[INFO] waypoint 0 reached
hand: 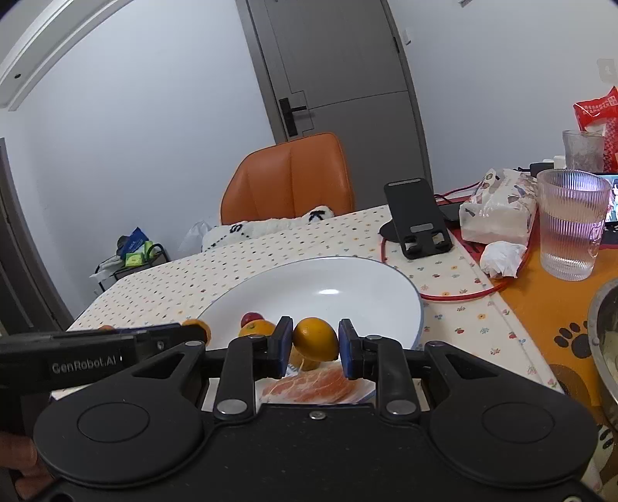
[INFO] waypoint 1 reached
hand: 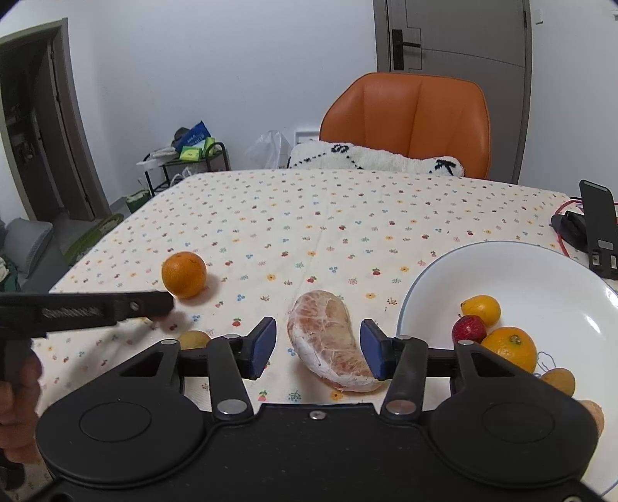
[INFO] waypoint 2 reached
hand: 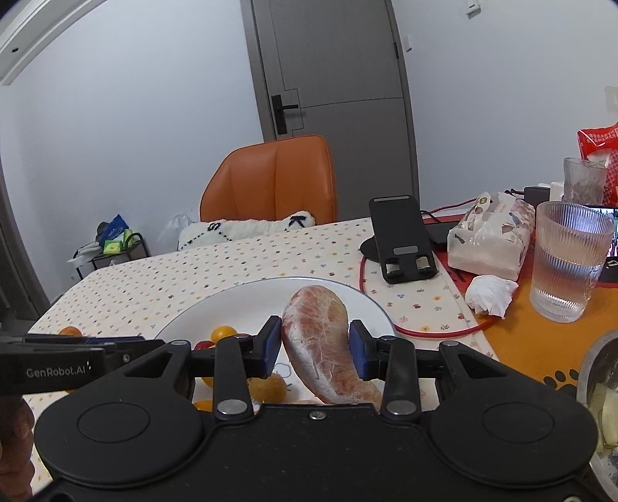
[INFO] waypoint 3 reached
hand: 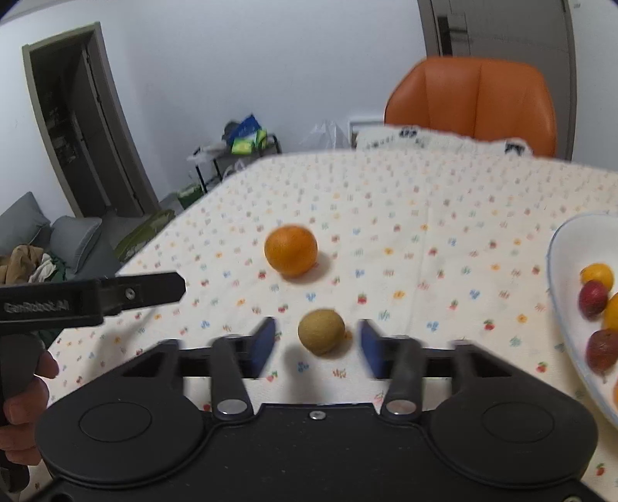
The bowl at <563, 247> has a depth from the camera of 6 inches.
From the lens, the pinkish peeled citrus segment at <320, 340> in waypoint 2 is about 5 inches away.
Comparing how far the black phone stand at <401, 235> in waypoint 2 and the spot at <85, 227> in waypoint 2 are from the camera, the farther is the spot at <85, 227> in waypoint 2.
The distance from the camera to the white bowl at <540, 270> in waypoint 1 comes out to 7 inches.
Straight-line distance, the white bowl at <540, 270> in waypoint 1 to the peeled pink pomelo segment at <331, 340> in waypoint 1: 7 inches.
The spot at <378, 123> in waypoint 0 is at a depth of 62 inches.
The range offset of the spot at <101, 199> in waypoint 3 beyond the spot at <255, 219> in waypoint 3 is 98 inches.
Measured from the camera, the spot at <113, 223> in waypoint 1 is 81 inches away.
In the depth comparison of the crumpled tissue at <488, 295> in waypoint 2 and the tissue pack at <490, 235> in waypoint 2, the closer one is the crumpled tissue.
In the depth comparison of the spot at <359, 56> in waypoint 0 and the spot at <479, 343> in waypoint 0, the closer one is the spot at <479, 343> in waypoint 0.
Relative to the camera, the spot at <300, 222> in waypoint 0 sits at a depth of 30 inches.
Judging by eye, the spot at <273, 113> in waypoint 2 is 59 inches from the camera.
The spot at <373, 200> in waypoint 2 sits 14 inches from the camera.
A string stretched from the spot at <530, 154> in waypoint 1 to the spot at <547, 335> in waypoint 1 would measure 63 inches.
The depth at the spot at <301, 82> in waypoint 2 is 57 inches.
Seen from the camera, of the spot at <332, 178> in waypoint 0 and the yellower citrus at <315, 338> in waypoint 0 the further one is the spot at <332, 178> in waypoint 0.
